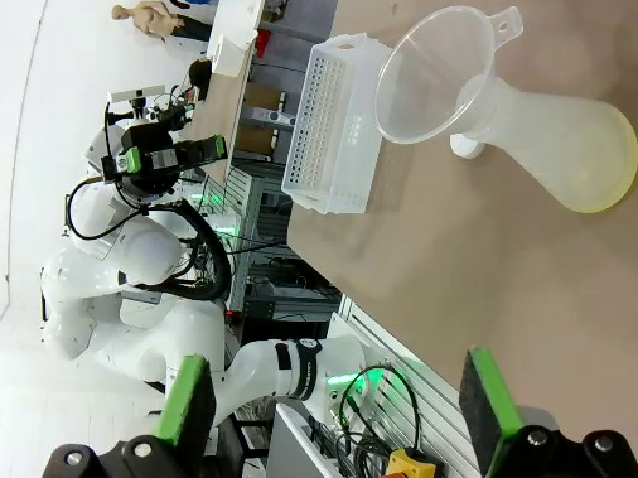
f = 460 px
Straight-line distance, the spot at pixel <9, 88> to the spot at pixel <417, 169>, in centimeters? A rough figure will do. Spell it out.

Four hundred fifty-four centimetres

Ranking the spot at pixel <3, 313> and the spot at pixel <417, 169> by distance from the camera, which comes out farther?

The spot at pixel <3, 313>

What's the camera's distance to the spot at pixel <270, 201>, in centimeters? A rough figure will do. Spell it out.

One hundred ninety-four centimetres

how far the spot at pixel <165, 239> from the spot at pixel <112, 61>
In centimeters, please. A rough figure will do. Spell it out.

Four hundred twelve centimetres

